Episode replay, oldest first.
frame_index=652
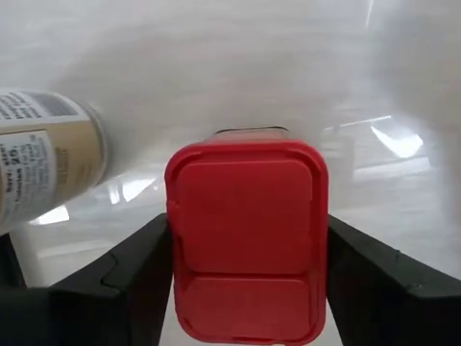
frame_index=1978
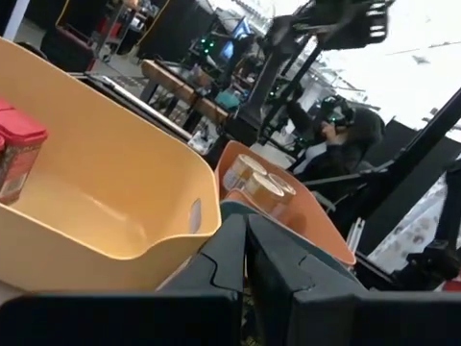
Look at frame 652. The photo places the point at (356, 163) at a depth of 167 millimeters.
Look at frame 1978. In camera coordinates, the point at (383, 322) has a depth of 36 millimeters.
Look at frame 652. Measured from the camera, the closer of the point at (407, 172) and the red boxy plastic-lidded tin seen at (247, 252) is the red boxy plastic-lidded tin seen at (247, 252).
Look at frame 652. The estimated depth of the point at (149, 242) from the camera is 80 millimeters.
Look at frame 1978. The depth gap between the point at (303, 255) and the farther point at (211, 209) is 208 millimeters.
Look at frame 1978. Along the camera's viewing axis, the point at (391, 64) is 3694 millimeters out.
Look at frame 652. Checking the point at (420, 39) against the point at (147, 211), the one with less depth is the point at (420, 39).
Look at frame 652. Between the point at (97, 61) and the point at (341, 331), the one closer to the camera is the point at (341, 331).
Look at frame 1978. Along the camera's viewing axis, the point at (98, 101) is 345 millimeters out.
